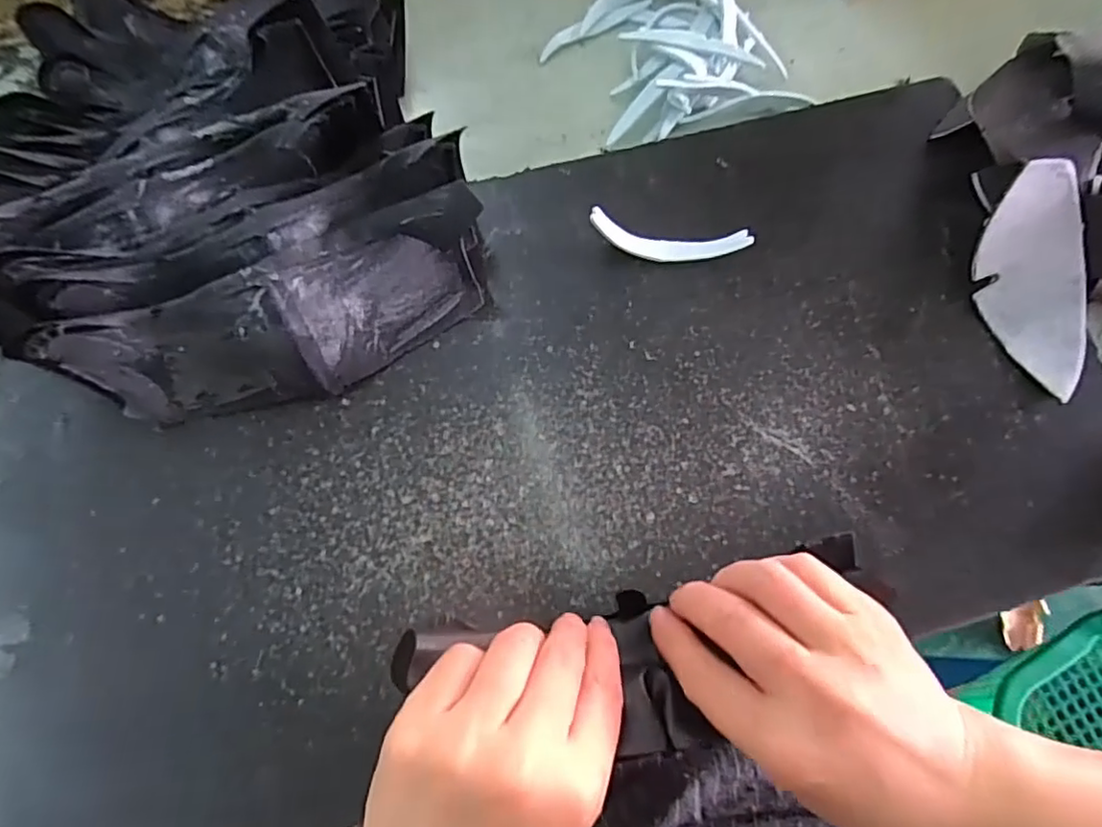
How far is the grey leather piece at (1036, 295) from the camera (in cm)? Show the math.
Endpoints: (1062, 158), (1060, 401)
Real size ≈ 12.7 cm
Apparent size = √((1062 - 1060)² + (401 - 158)²) = 243 px
Focal length ≈ 620 px
Depth = focal length · real size / apparent size = 620 · 12.7 / 243 = 32.4 cm
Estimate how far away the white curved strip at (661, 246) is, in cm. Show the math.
Endpoints: (588, 217), (753, 243)
Real size ≈ 9.1 cm
Apparent size = √((753 - 588)² + (243 - 217)²) = 167 px
Depth = focal length · real size / apparent size = 620 · 9.1 / 167 = 33.8 cm
